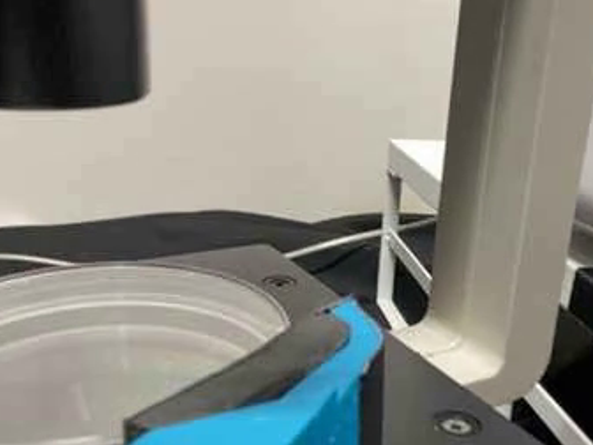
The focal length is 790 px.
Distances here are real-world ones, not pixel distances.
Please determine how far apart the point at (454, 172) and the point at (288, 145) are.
69.2 cm
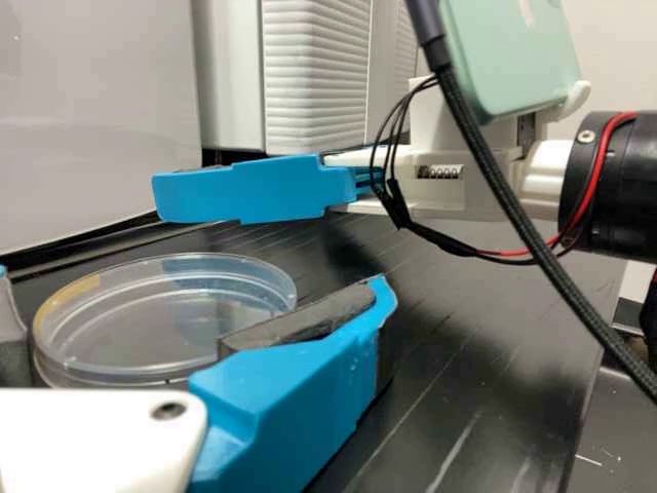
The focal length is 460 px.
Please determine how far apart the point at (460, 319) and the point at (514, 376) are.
4.3 cm
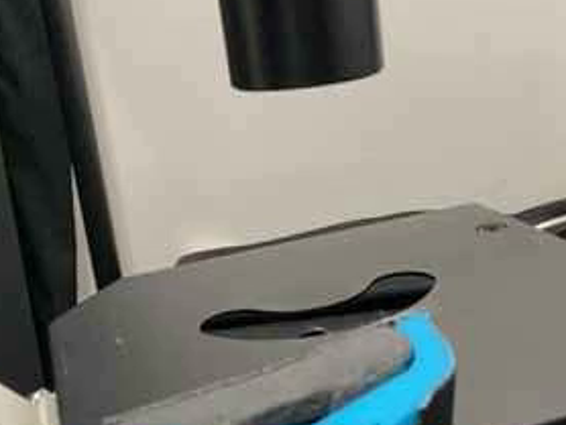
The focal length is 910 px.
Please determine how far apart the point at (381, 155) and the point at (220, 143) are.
18.2 cm
